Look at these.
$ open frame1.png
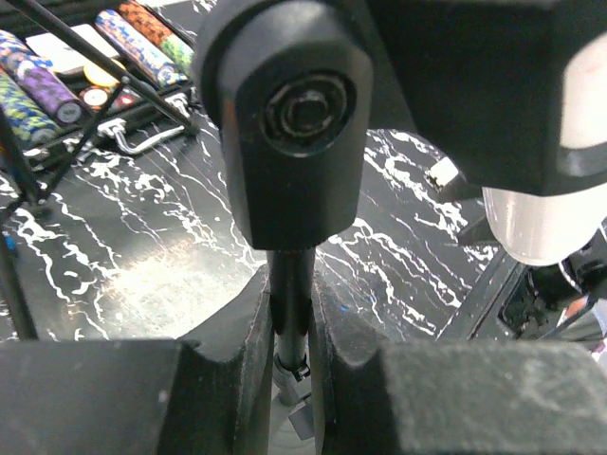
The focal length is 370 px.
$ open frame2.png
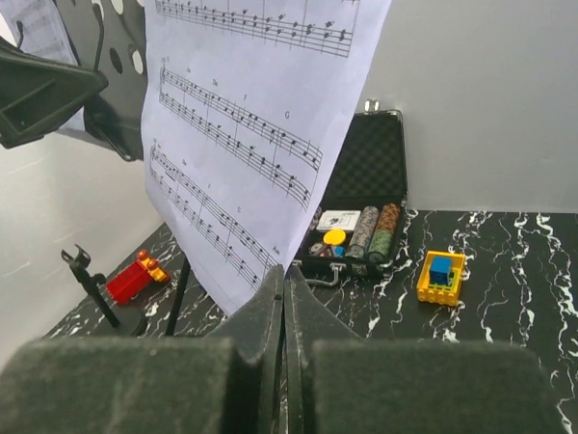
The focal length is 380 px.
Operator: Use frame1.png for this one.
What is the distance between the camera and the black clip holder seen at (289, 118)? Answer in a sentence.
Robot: The black clip holder seen at (289, 118) has a depth from the camera of 0.054 m.
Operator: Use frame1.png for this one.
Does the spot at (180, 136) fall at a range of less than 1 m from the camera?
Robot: yes
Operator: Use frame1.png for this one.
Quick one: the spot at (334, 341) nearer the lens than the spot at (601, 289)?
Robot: yes
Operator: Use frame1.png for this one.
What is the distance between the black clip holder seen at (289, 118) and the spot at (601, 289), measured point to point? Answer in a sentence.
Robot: The segment joining the black clip holder seen at (289, 118) and the spot at (601, 289) has a length of 0.532 m.
